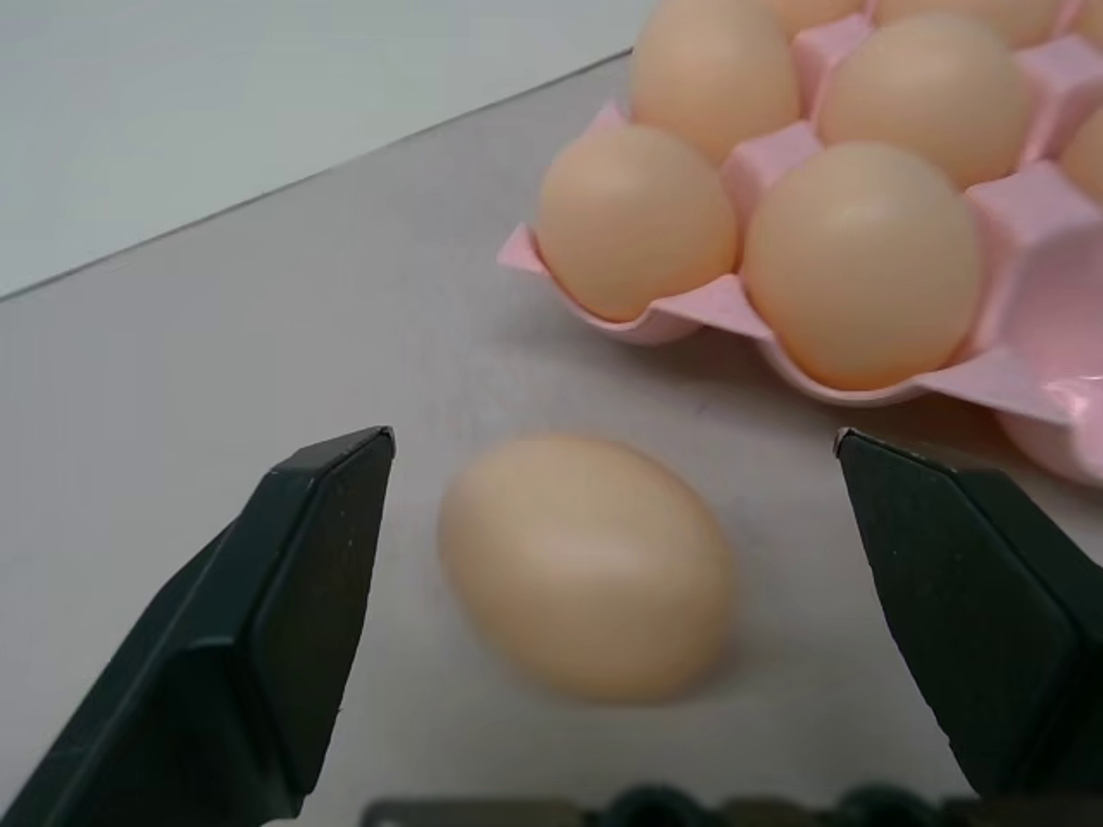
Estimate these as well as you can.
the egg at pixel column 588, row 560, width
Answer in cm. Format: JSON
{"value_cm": 4.5}
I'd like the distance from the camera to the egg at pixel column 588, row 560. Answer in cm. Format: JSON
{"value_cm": 9.6}
